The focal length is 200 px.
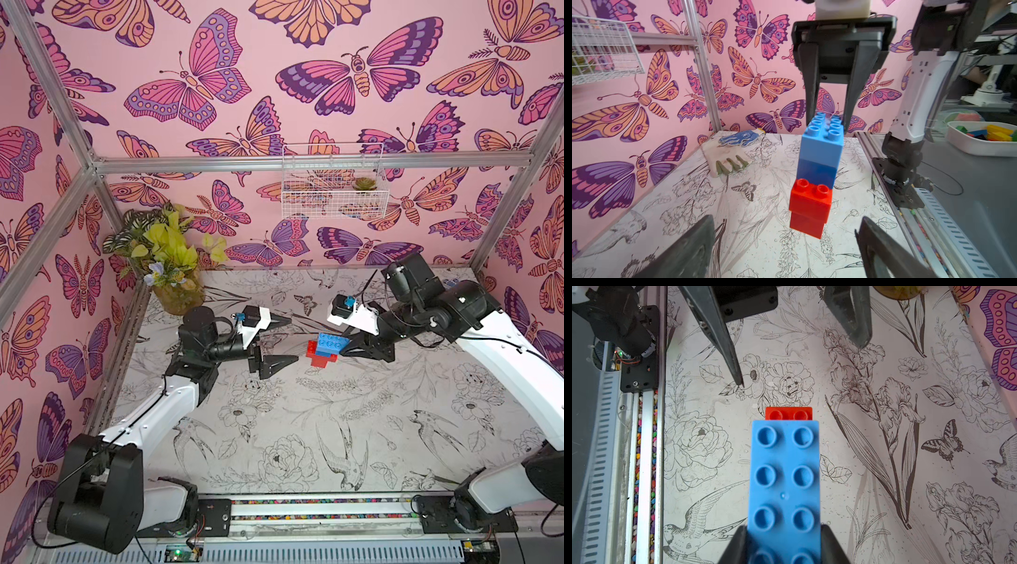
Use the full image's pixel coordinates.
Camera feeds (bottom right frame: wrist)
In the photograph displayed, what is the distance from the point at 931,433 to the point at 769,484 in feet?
1.461

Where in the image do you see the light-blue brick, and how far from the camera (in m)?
(784, 495), 0.088 m

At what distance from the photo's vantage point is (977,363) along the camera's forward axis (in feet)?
1.567

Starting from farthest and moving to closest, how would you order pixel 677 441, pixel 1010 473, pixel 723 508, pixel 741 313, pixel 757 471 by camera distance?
pixel 1010 473 > pixel 677 441 > pixel 723 508 > pixel 741 313 > pixel 757 471

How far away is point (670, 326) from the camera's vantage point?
1.458ft

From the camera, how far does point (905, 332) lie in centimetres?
48.6

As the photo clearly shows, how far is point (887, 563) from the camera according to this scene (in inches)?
14.09

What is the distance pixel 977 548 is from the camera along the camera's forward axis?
377mm

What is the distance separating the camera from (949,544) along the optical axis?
375mm

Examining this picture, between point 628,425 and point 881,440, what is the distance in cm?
49.7

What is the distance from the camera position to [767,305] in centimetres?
17.8

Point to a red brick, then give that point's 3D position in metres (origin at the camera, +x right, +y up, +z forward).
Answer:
(788,413), at (-0.004, 0.007, 0.129)

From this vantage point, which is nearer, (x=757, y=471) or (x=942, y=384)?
(x=757, y=471)

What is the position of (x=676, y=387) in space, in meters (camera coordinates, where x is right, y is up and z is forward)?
(-0.248, 0.073, 0.409)

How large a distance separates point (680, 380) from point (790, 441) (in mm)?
414

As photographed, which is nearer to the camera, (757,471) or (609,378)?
(757,471)

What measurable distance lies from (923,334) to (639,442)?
649 millimetres

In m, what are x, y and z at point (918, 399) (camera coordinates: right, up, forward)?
(0.259, 0.050, 0.444)

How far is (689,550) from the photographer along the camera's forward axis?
33.5 cm
